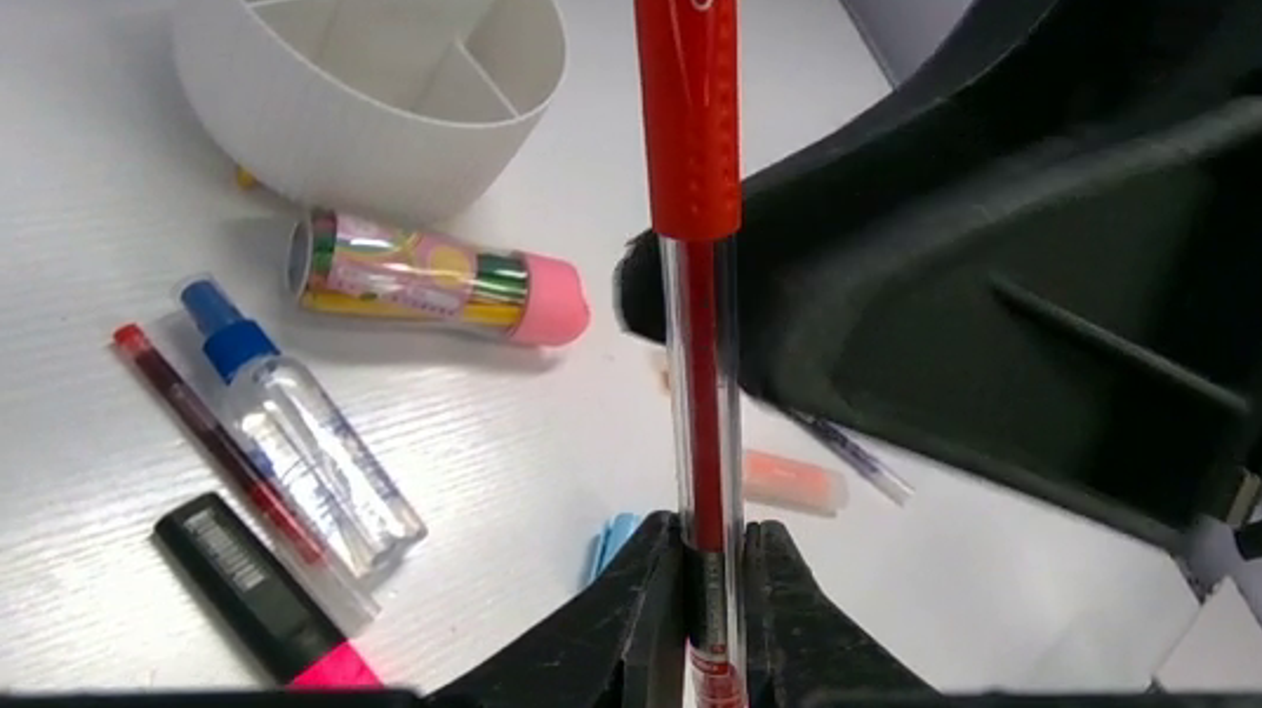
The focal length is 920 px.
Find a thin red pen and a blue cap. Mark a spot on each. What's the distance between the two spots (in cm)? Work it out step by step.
Thin red pen: pixel (130, 339), depth: about 33.5 cm
Blue cap: pixel (236, 339), depth: about 34.3 cm
Gap in the image plane: about 3.5 cm
Depth gap = 34.3 - 33.5 = 0.8 cm
Total distance = sqrt(gap in the image plane^2 + depth gap^2) = sqrt(3.5^2 + 0.8^2) = 3.6 cm
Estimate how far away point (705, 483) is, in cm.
12.1
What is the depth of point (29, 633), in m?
0.287
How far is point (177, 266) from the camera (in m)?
0.362
